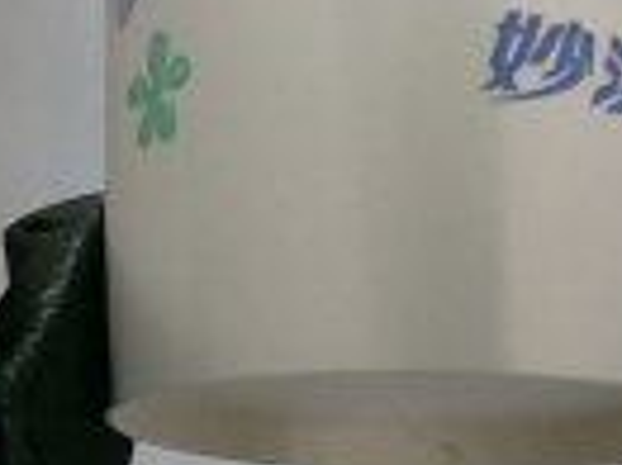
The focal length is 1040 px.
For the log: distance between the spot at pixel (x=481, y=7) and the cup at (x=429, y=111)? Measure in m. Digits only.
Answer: 0.009
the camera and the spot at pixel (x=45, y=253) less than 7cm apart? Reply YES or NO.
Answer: NO
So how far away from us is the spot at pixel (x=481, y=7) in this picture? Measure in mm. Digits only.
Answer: 76
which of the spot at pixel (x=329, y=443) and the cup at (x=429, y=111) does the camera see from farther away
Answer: spot at pixel (x=329, y=443)
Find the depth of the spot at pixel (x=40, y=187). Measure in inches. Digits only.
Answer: 9.4
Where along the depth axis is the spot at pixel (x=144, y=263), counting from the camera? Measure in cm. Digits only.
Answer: 8.6
